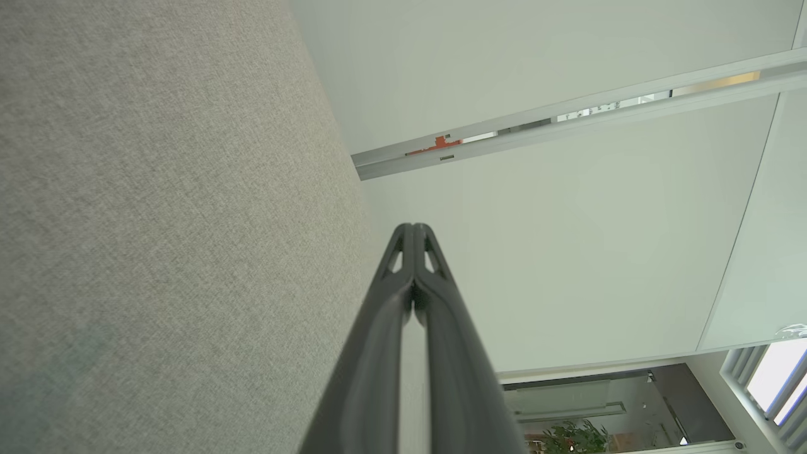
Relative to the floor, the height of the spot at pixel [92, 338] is 0.0 in.
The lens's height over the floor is 6.5 in.
